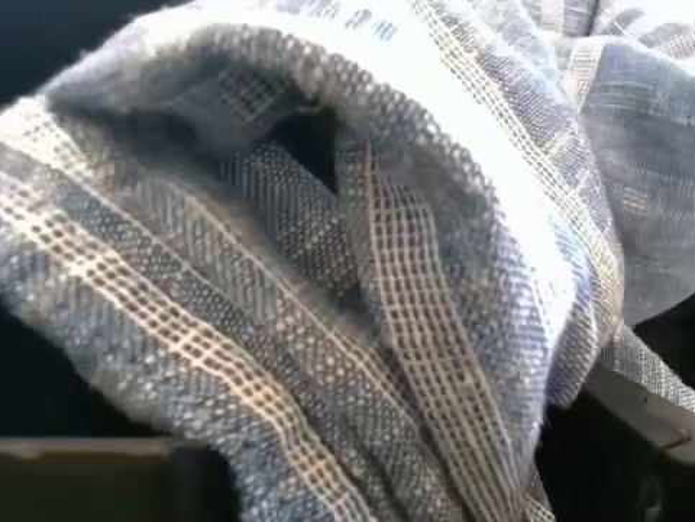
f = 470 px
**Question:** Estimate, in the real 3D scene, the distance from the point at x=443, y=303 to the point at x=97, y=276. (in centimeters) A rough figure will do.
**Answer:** About 5 cm, straight-line.

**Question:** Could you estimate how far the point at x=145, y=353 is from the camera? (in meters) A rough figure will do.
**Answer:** About 0.06 m.

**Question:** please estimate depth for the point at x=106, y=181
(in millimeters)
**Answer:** Close to 66 mm.

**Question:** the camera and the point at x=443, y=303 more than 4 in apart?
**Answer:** Nope.

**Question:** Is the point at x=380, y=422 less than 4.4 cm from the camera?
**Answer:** Nope.

